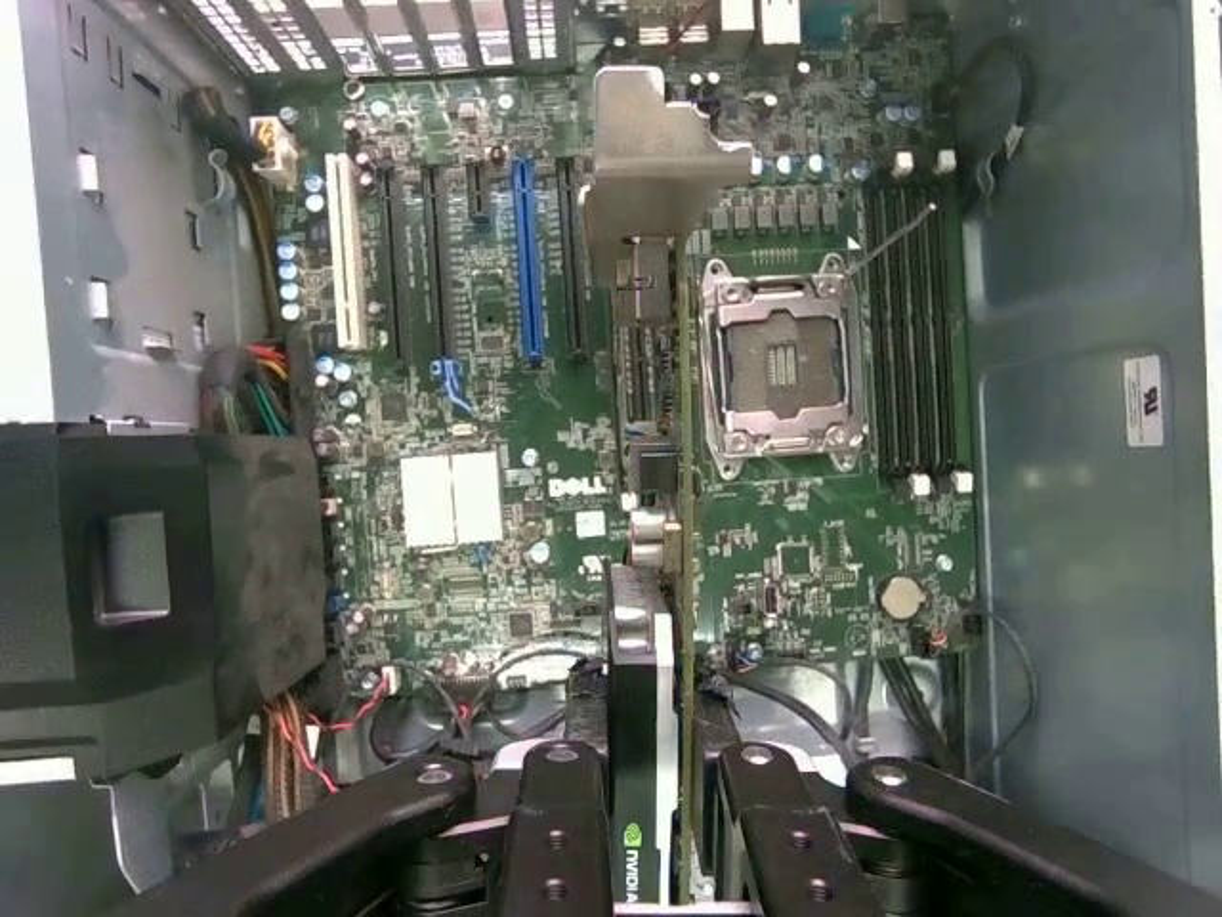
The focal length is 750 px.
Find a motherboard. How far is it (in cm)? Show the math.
Location: (489, 421)
Endpoints: (307, 367), (963, 335)
Size in the image = √((963 - 307)² + (367 - 335)²) = 657 px
True size ≈ 30.7 cm
Depth = focal length × true size / size in the image = 750 × 30.7 / 657 = 35.0 cm
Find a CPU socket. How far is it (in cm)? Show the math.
Location: (778, 335)
Endpoints: (775, 277), (787, 454)
Size in the image = √((787 - 775)² + (454 - 277)²) = 177 px
True size ≈ 8.3 cm
Depth = focal length × true size / size in the image = 750 × 8.3 / 177 = 35.2 cm
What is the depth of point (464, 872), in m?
0.093
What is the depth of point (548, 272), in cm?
34.9
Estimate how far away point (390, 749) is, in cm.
34.7
